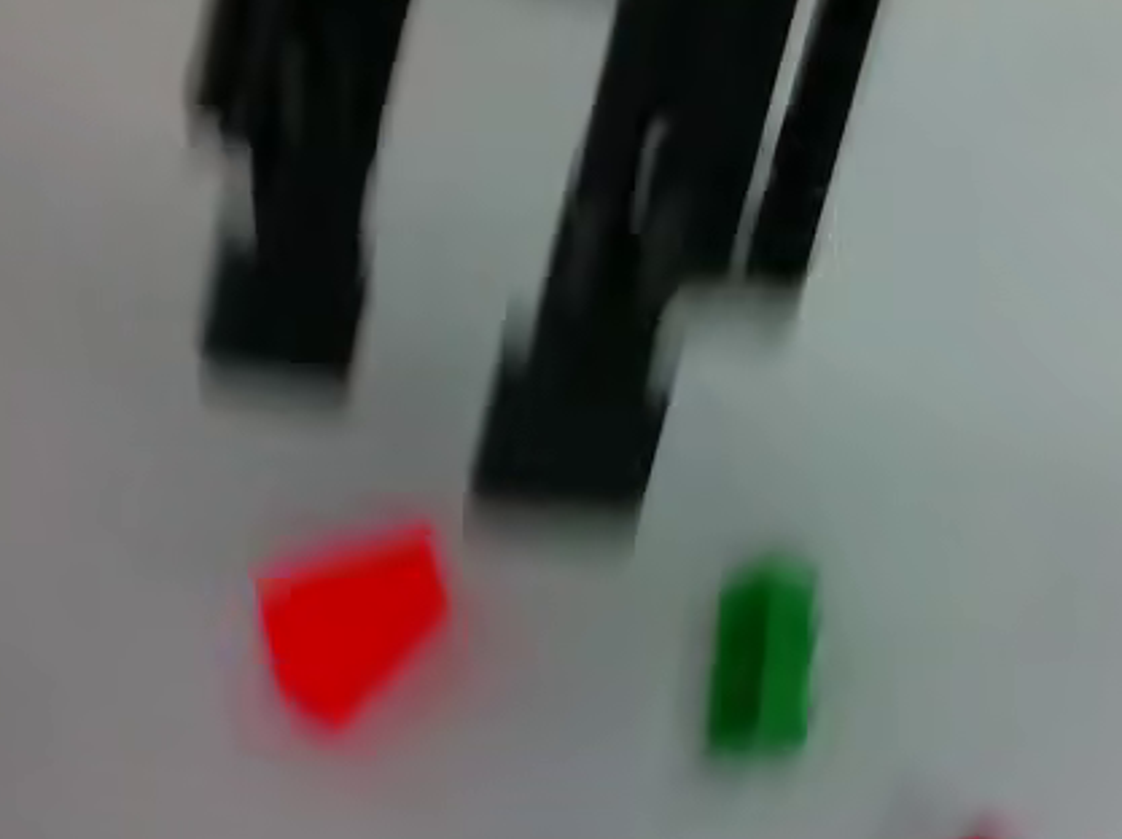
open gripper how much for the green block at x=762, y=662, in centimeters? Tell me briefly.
Width-wise, the green block at x=762, y=662 comes in at 1.6cm.

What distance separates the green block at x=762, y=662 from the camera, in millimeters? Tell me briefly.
The green block at x=762, y=662 appears at a camera distance of 265mm.

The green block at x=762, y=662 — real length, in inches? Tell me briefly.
Based on the photo, the length of the green block at x=762, y=662 is estimated at 1.3in.

